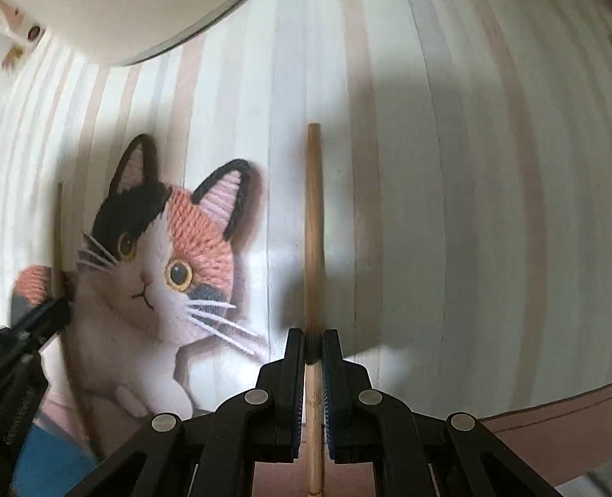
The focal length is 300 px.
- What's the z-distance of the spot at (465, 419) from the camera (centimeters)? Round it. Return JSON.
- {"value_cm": 5}
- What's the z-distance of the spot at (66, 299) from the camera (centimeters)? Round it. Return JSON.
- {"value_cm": 17}
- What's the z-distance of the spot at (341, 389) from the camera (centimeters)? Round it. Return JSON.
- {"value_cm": 7}
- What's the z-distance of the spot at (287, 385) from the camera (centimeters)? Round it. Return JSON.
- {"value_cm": 7}
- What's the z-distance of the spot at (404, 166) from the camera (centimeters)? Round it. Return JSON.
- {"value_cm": 13}
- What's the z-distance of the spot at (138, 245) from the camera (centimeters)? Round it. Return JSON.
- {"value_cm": 15}
